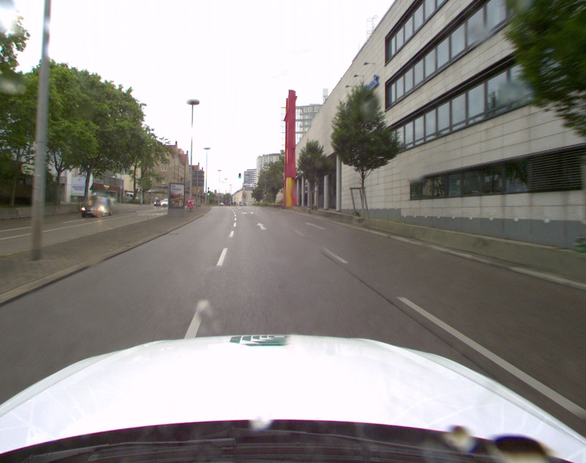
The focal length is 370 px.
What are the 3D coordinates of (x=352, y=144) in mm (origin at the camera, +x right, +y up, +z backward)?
(3241, 4842, -20716)

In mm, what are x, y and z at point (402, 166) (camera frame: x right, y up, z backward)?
(7546, 4521, -26560)

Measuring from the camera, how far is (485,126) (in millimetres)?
17526

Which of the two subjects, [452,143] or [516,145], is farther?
[452,143]

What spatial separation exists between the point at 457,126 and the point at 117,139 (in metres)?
34.0

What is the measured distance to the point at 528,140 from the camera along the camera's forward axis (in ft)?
49.4

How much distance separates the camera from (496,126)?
16784 mm

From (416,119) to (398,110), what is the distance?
2446 mm

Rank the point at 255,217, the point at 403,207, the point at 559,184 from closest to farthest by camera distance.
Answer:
1. the point at 559,184
2. the point at 403,207
3. the point at 255,217

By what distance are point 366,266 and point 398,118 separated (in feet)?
70.0

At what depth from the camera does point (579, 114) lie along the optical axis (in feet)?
25.4

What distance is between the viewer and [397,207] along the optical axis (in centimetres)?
2747

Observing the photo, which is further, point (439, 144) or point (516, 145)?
point (439, 144)

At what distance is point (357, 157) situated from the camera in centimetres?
2139

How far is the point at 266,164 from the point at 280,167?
348cm

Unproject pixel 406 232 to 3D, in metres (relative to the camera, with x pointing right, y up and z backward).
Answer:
(4.09, 0.01, -14.15)

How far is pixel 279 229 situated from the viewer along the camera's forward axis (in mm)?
18078

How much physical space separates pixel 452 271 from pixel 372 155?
13819 millimetres

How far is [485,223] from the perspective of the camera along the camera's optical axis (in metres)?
17.8

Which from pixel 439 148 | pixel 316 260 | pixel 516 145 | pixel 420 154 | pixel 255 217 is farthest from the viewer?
pixel 255 217

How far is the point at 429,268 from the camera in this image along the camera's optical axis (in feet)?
27.2

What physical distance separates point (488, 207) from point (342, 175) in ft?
84.6

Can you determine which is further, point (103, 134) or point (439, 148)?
point (103, 134)
